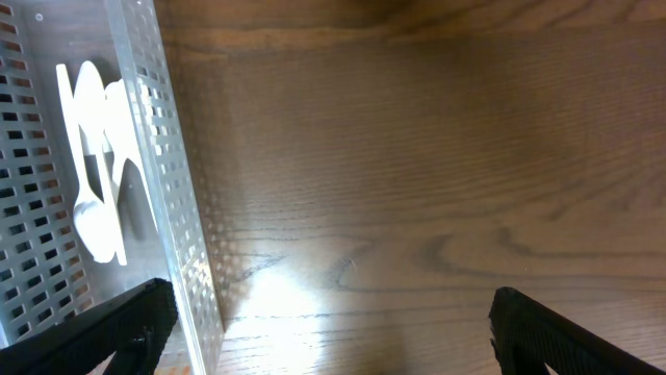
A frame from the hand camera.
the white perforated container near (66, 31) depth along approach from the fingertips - 22.4 cm
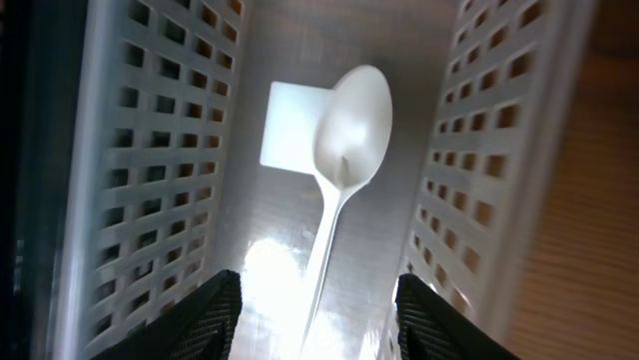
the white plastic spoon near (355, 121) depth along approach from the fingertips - 7.8 cm
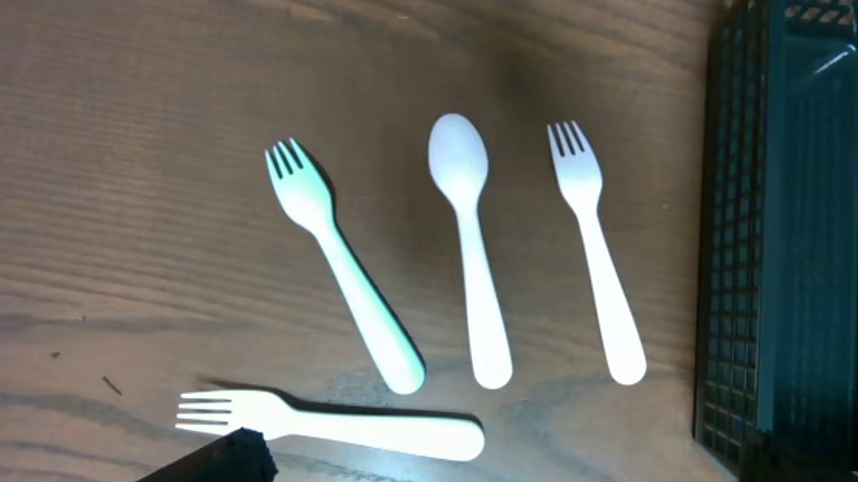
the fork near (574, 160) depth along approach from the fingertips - 22.5 cm
